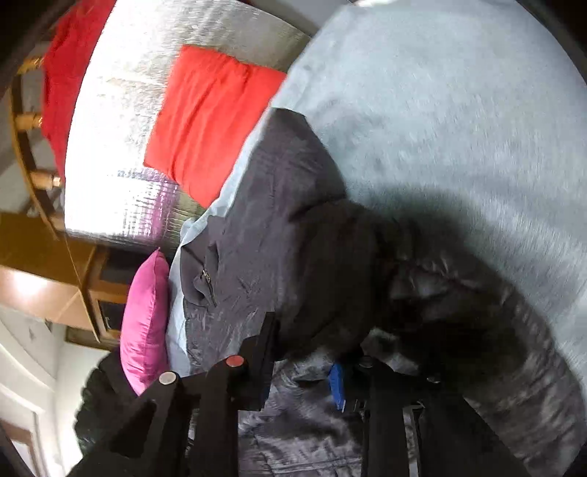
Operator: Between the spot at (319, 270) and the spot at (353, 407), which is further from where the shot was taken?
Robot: spot at (319, 270)
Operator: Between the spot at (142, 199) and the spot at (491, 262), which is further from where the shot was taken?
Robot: spot at (142, 199)
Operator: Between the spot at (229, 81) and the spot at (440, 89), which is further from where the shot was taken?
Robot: spot at (229, 81)
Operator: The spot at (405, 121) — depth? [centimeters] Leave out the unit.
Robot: 12.1
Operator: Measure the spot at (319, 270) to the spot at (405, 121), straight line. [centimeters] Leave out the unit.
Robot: 11.6
